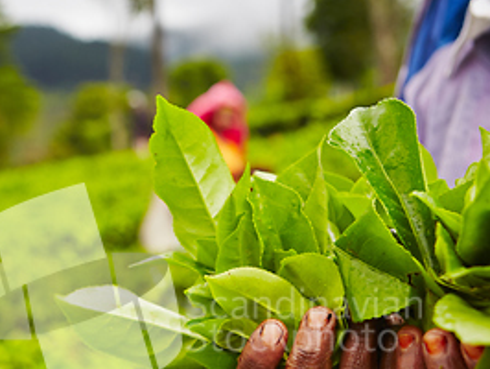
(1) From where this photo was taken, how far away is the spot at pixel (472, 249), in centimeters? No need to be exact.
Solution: About 101cm
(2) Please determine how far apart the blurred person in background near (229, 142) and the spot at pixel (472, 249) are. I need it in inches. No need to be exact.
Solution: About 100in
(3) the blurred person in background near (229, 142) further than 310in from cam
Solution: No
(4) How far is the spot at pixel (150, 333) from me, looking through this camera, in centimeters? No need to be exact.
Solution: About 116cm
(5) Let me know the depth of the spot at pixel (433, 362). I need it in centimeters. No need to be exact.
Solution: About 102cm
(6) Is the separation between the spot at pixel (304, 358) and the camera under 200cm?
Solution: Yes
